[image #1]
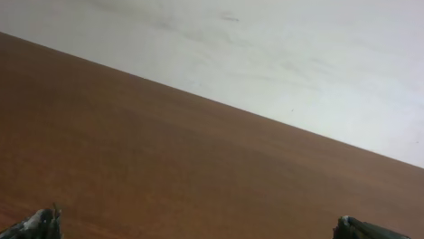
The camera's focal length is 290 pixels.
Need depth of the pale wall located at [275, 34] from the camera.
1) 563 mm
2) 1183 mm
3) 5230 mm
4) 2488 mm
1
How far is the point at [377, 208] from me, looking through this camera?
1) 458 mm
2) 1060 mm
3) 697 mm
1
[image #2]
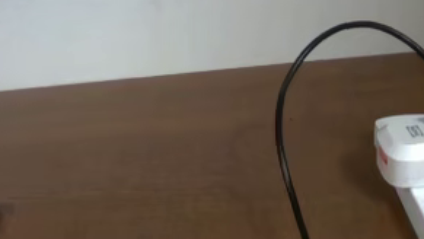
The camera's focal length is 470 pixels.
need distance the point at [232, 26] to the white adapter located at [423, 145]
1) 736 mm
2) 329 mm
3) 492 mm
2
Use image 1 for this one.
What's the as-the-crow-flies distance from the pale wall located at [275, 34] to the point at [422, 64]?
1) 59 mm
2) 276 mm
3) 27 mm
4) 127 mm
2
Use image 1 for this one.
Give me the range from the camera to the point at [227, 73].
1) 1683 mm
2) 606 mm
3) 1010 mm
2
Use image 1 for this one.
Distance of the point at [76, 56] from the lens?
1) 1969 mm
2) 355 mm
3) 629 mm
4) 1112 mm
3
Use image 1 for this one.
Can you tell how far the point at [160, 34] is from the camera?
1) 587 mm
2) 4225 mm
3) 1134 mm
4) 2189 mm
1
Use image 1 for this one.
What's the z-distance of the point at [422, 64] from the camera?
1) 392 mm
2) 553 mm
2
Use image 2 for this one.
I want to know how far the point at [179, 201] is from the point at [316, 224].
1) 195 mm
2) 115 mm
2
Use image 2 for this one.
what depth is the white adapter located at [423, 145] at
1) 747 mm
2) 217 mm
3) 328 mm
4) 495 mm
3
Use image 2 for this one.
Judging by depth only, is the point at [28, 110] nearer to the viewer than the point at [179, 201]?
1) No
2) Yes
1
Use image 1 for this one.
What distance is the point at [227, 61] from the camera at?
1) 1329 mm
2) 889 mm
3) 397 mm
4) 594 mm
4
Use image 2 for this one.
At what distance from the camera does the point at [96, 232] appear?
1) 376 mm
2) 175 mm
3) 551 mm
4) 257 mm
1
